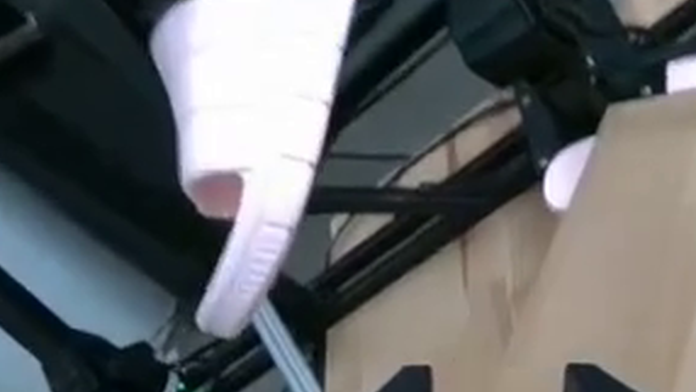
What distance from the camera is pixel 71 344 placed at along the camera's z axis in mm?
881

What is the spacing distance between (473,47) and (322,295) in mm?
349

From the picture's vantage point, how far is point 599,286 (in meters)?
0.39

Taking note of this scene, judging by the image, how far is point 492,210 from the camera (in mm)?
767

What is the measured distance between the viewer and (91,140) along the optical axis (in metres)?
0.73

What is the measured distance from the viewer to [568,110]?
0.68m

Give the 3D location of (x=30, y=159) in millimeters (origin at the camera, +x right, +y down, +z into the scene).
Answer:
(-277, -30, 729)

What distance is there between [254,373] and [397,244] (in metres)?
0.24

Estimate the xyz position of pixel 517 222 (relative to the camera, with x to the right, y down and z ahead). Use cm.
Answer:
(16.0, 2.6, 72.6)

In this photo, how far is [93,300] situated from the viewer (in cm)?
321.4

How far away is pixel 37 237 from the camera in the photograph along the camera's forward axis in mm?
3139

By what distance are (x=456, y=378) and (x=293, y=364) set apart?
0.21 meters

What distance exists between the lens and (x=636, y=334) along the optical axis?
14.08 inches

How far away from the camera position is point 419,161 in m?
0.94

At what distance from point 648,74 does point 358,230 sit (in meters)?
0.39

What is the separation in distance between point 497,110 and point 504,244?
21.0 cm

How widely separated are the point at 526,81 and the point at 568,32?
0.178 ft

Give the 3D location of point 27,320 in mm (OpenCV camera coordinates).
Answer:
(-330, 131, 847)
